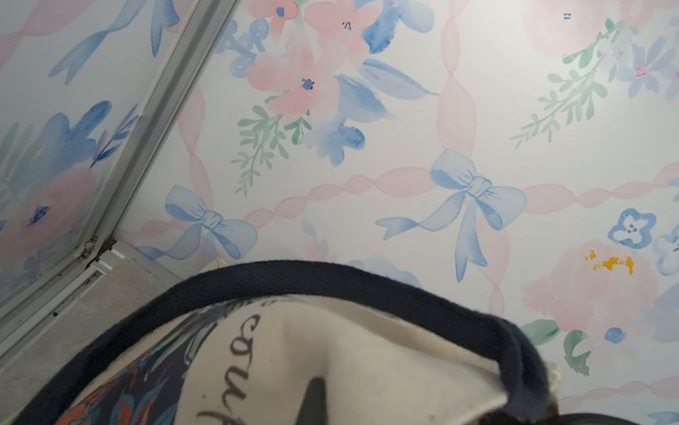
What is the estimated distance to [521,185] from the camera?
1.744 ft

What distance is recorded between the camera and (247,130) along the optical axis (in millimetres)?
508

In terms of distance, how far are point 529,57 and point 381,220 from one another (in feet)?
0.90

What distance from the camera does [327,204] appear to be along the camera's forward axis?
54.6cm

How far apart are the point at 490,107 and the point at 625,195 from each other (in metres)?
0.23

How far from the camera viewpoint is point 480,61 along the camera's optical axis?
470mm

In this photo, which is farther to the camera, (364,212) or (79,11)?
(364,212)

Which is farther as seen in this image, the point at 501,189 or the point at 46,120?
the point at 501,189

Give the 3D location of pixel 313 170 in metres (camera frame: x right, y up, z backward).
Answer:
(-0.038, 0.055, -0.528)

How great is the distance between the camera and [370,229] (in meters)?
0.56

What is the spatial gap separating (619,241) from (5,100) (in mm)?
707

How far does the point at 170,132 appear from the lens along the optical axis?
0.51m

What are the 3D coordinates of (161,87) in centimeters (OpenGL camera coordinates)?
(-22.0, 14.4, -45.3)

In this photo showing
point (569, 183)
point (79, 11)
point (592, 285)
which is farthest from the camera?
point (592, 285)

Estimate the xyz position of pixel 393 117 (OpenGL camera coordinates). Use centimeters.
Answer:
(7.1, 11.9, -49.8)

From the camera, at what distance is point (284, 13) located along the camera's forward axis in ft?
1.48

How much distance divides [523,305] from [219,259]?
18.46 inches

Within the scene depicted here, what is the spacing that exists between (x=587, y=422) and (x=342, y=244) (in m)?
0.46

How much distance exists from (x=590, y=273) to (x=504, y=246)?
13.5 cm

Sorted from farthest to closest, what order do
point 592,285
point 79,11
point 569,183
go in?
point 592,285 > point 569,183 > point 79,11

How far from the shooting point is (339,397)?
8.5cm

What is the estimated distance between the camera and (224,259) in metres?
0.58

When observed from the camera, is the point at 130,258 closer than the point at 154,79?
No
